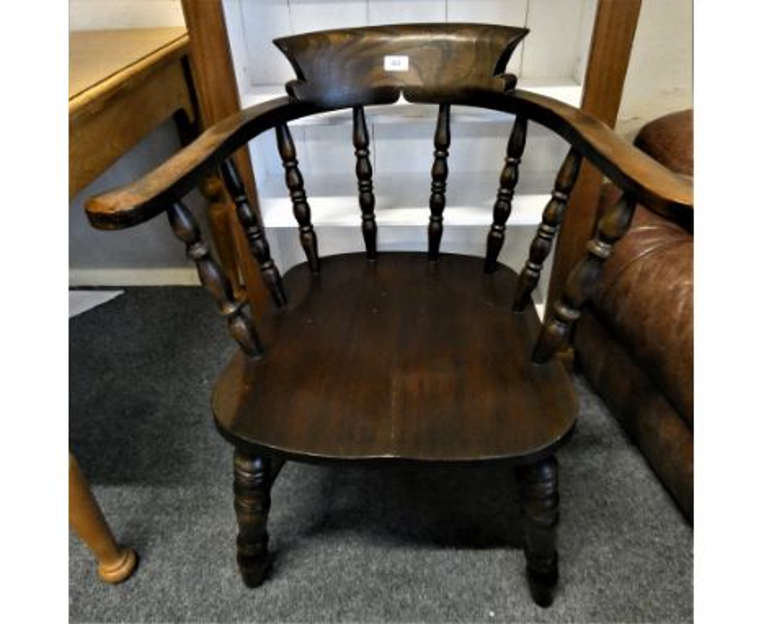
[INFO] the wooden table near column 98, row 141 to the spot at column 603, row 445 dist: 34.7 in.
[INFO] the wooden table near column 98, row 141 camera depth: 38.9 in.
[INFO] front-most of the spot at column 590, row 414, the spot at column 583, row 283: The spot at column 583, row 283.
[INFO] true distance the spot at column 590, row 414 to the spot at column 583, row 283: 20.4 in.
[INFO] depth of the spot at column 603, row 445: 47.2 in.
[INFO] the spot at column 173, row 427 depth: 49.7 in.
